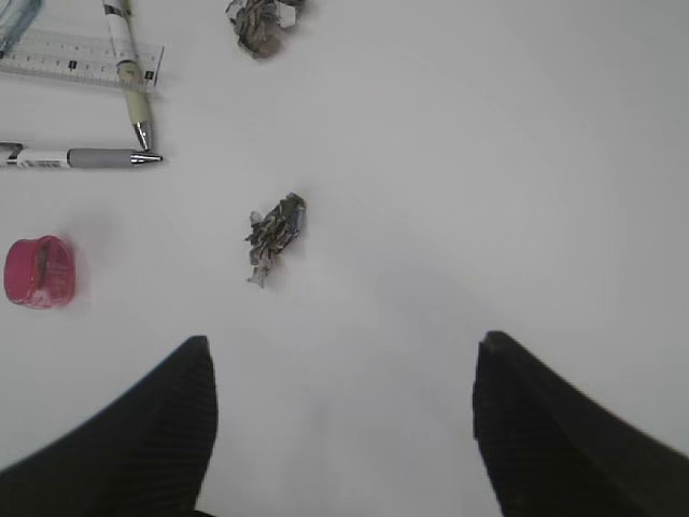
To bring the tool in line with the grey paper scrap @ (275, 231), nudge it left.
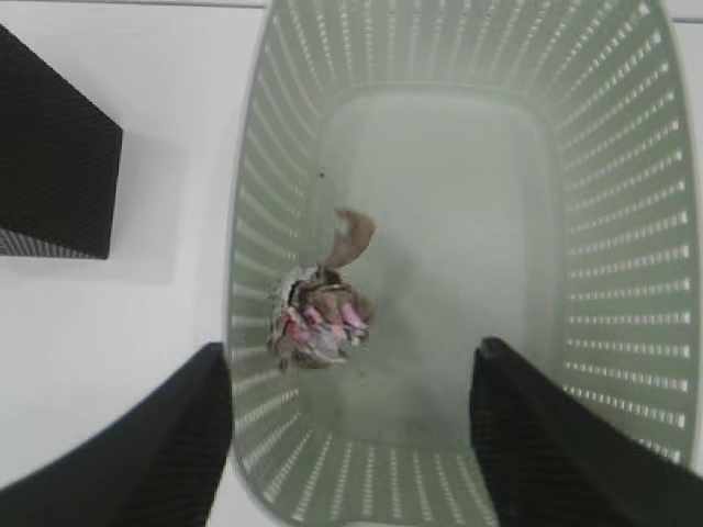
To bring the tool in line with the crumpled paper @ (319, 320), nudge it left.
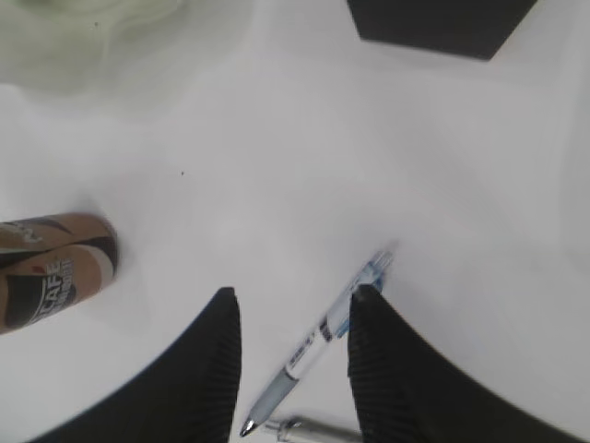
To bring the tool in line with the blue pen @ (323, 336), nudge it right.
